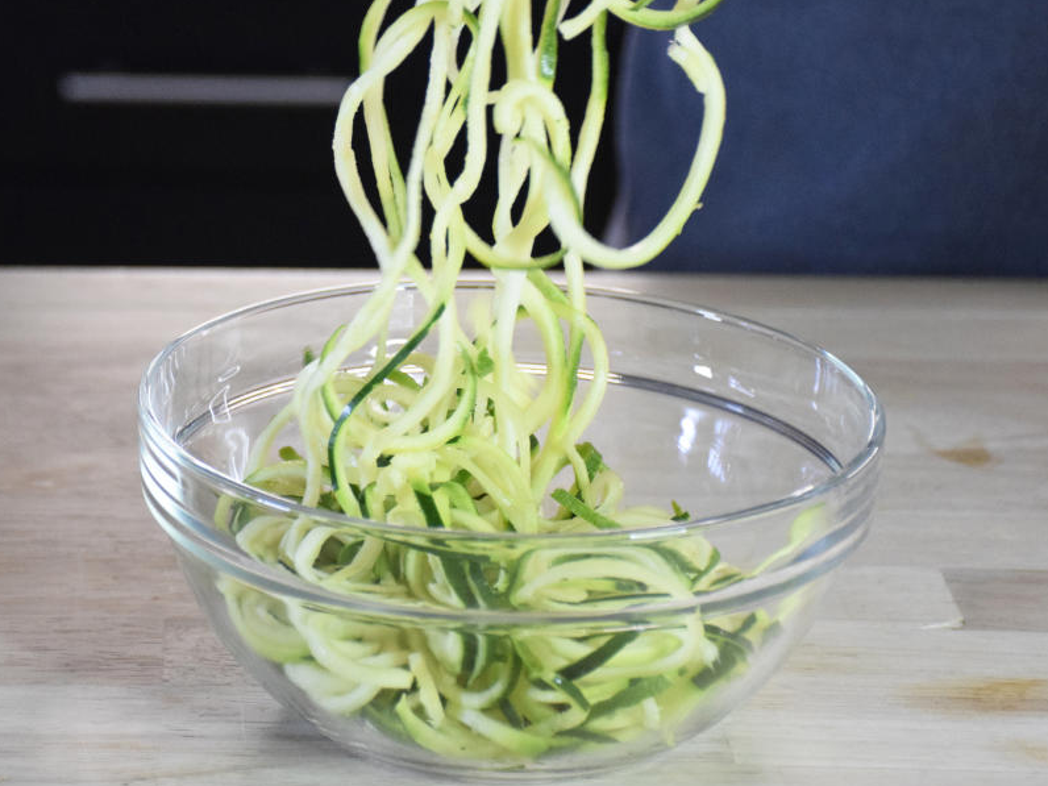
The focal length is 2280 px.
Find out if the clear glass bowl near (519, 593) is farther than 100cm from the camera
Write 1 for yes and 0 for no.
0
Give me the range from the camera to the surface at (819, 227). (in cm) No need to be exact.
Somewhere near 105cm.
what's the real distance the surface at (819, 227) to the clear glass bowl near (519, 593)
(in cm) No need to be exact.
59cm or so.
Based on this photo, what's the distance between the surface at (1046, 507) and the surface at (636, 589)? (in cm) No need to be exact.
Looks like 21cm.
closer one? the surface at (636, 589) / the surface at (171, 86)
Looks like the surface at (636, 589).
